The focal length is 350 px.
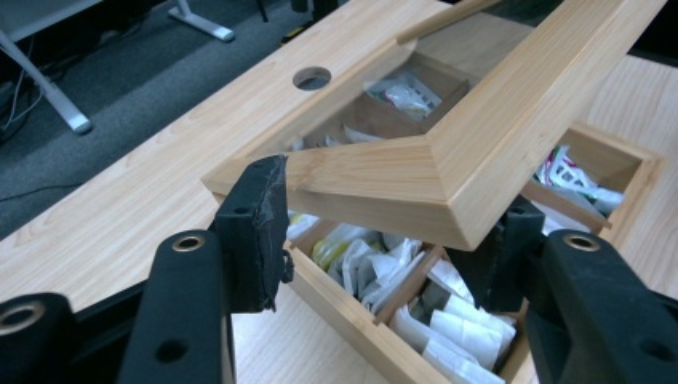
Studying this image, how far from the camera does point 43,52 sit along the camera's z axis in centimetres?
164.8

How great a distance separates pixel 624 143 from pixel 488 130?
23.5 centimetres

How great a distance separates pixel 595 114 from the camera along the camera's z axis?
0.366 m

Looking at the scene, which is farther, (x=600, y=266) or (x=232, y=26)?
(x=232, y=26)

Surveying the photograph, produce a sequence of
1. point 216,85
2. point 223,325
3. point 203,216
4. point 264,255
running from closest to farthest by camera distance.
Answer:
1. point 223,325
2. point 264,255
3. point 203,216
4. point 216,85

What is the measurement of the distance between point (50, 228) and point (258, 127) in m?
0.229

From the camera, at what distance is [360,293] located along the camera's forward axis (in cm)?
22.4

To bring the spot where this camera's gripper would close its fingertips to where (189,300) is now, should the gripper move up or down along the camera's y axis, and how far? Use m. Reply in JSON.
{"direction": "down", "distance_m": 0.016}

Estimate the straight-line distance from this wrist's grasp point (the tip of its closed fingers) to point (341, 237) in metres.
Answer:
0.136

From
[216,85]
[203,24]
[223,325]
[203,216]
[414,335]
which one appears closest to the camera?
[223,325]

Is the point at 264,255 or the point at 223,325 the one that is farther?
the point at 264,255

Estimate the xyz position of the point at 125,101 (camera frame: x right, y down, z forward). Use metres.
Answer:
(-0.948, -0.403, 1.530)

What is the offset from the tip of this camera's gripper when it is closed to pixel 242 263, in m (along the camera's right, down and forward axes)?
(-0.032, 0.015, -0.031)

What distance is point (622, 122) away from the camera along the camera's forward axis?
35.7 centimetres

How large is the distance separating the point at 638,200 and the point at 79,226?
46.2 cm

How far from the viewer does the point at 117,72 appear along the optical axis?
5.460 feet

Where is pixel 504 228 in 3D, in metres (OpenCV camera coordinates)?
(0.038, 0.008, 0.079)

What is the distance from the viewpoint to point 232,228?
0.078 metres

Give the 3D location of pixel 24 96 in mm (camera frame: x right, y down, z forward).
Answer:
(-1432, -435, 1570)

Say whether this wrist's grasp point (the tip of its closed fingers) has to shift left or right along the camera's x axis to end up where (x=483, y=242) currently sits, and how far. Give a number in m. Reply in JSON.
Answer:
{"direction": "right", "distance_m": 0.026}

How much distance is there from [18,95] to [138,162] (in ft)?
5.674

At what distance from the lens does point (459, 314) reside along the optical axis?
20.9cm

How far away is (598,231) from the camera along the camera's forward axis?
8.44 inches

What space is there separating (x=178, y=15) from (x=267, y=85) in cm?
180.3

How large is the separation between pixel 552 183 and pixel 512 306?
19.6cm

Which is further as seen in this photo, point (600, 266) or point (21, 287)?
point (21, 287)

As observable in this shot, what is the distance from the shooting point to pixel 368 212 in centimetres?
9.7
